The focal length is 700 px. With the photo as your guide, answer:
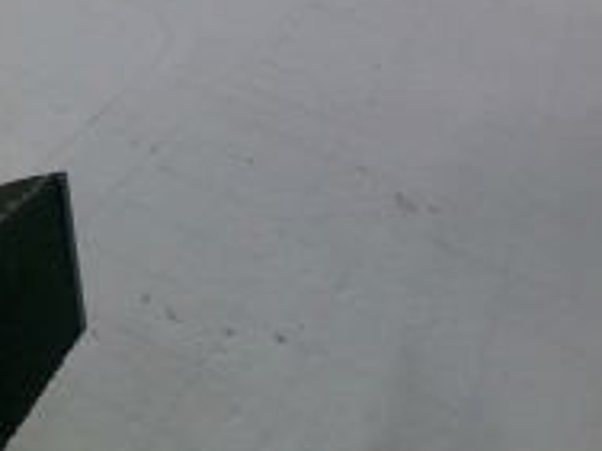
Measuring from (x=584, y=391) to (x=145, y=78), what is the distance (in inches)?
7.52

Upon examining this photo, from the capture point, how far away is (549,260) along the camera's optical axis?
0.789 ft

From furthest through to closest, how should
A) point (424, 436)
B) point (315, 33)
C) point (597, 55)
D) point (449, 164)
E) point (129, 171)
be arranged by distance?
point (597, 55)
point (315, 33)
point (449, 164)
point (129, 171)
point (424, 436)

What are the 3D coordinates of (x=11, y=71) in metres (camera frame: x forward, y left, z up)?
(0.259, 0.107, 0.057)

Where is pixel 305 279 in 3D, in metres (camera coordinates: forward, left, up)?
(0.217, -0.002, -0.016)

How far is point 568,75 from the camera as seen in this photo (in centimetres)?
33.0

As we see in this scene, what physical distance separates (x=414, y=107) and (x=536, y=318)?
0.108 m

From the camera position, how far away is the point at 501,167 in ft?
0.891

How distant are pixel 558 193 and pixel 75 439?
19.2 centimetres

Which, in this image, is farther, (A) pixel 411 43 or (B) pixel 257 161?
(A) pixel 411 43

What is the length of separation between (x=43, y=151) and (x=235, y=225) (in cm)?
6.9

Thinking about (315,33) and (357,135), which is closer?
(357,135)

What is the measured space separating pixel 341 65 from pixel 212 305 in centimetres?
14.0

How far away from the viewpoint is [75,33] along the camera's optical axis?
0.281m

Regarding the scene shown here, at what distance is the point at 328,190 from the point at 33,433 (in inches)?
4.77

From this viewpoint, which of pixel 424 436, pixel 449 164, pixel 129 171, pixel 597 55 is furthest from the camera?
pixel 597 55

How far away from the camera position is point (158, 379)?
18.6 centimetres

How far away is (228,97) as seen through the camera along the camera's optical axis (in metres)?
0.271

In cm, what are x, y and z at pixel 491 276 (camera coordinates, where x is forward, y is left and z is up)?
(23.1, -6.4, -1.7)

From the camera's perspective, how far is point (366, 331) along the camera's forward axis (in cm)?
20.7

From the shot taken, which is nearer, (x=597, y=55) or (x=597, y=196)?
(x=597, y=196)

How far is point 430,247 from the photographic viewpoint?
0.235m

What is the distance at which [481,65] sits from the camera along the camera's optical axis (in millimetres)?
322
